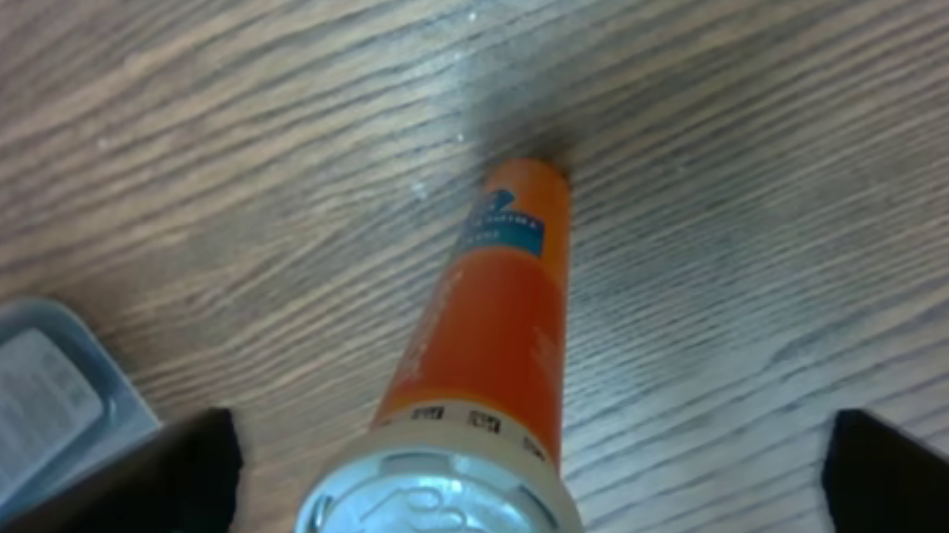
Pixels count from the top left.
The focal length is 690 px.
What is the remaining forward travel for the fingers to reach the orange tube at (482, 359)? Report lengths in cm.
0.8
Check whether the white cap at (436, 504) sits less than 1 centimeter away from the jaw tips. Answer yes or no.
no
